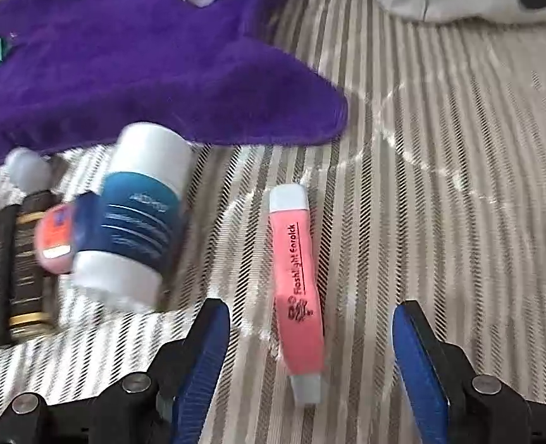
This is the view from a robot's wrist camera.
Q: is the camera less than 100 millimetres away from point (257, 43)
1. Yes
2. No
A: 2
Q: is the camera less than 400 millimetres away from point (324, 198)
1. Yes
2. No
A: 1
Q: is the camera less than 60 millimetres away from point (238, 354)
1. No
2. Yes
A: 1
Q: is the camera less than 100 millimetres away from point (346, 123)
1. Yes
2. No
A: 2
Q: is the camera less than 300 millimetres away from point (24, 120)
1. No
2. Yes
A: 2
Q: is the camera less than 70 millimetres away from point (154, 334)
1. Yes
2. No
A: 2
